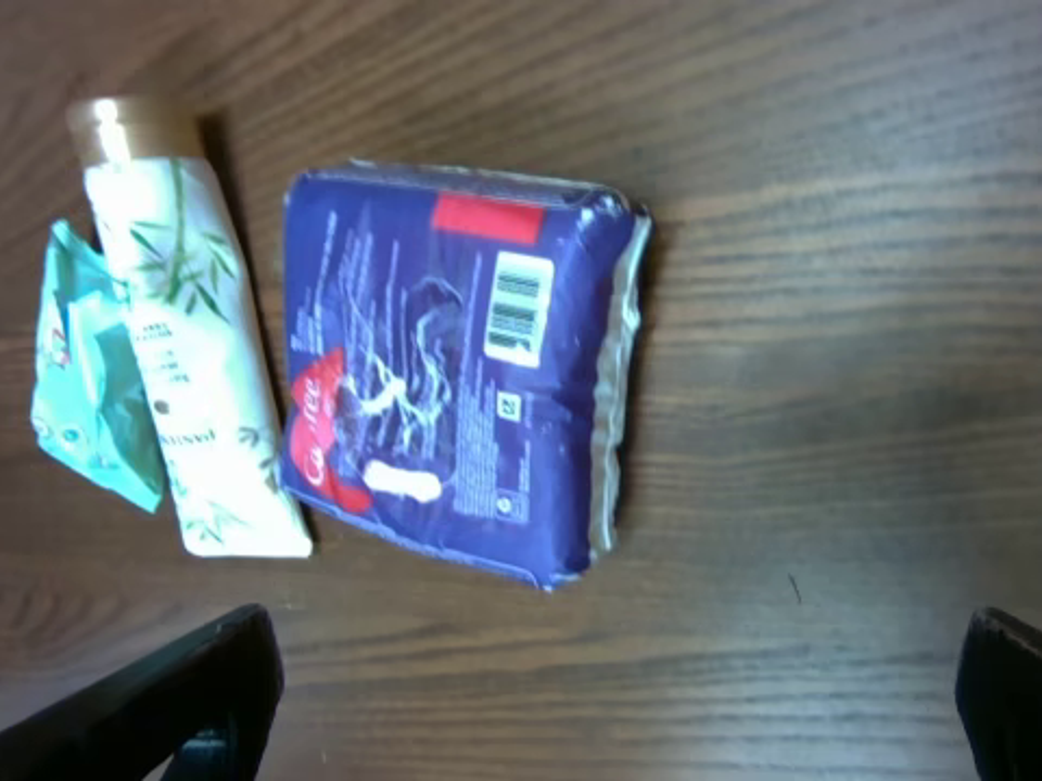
If motion from the barcode's position to the green snack packet at (92, 421)'s position continued one more equal step, would it end up to the left or right of the green snack packet at (92, 421)? -> Left.
Suppose the barcode is dragged straight away from the green snack packet at (92, 421). Which way does it move in the camera's view, left or right? -> Right.
Suppose one were moved onto the camera's line of sight to the other, both keeping their distances. Which of the barcode or the green snack packet at (92, 421) would do the blocking? -> The barcode.
